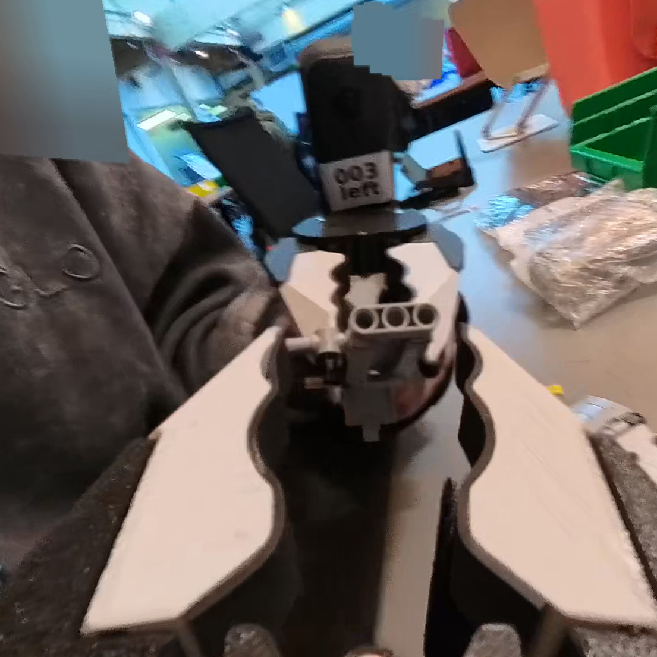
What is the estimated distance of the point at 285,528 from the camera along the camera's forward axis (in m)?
0.075

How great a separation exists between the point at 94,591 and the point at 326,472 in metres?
0.248

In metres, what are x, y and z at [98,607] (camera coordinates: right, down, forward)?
(-0.030, 0.037, 0.063)

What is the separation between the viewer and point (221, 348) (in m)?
0.382

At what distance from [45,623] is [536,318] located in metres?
0.400

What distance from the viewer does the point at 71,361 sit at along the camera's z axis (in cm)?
28.1

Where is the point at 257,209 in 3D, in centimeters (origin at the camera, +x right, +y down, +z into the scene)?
(-17.8, -29.9, 133.7)

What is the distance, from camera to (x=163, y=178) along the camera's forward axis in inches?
16.84

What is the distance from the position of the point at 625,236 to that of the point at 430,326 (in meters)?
0.322

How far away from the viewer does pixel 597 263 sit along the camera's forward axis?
0.357 meters

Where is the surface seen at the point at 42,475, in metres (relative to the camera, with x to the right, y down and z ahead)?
(-0.142, 0.076, 0.250)

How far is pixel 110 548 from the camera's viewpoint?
71mm

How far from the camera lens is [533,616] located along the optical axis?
57mm

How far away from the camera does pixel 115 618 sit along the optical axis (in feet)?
0.201

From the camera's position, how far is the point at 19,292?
10.65 inches
